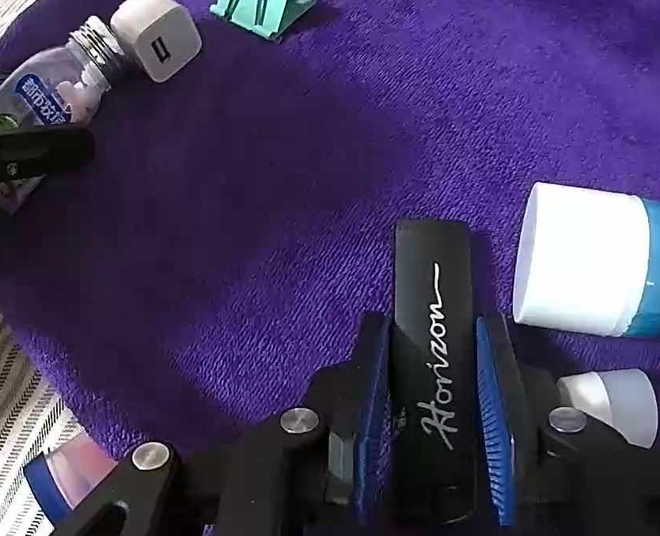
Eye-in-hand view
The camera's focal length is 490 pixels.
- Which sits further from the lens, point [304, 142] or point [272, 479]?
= point [304, 142]
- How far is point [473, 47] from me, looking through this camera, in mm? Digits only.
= 157
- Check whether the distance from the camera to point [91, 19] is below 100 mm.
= No
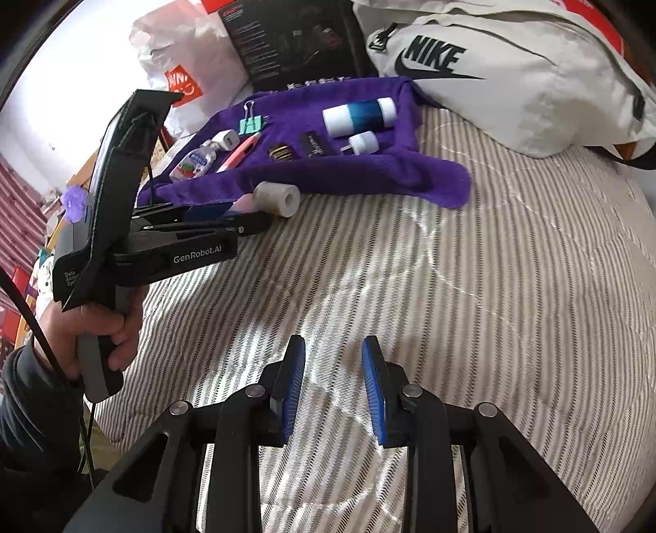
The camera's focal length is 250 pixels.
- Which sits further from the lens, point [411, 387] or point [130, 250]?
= point [130, 250]
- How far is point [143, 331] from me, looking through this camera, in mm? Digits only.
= 201
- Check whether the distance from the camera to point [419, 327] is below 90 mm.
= No
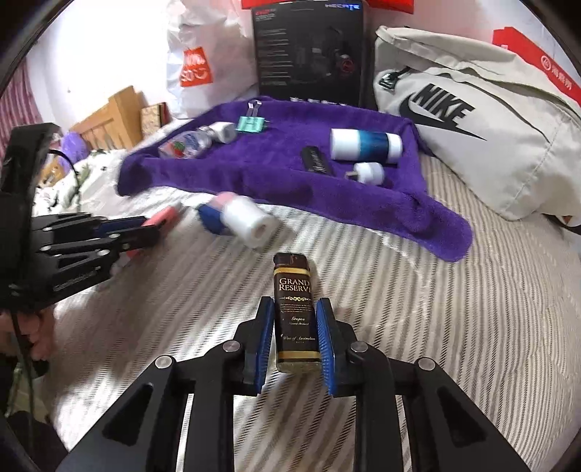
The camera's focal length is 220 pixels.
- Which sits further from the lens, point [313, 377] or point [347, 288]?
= point [347, 288]
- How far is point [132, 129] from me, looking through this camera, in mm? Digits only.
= 633
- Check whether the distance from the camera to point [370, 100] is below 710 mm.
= Yes
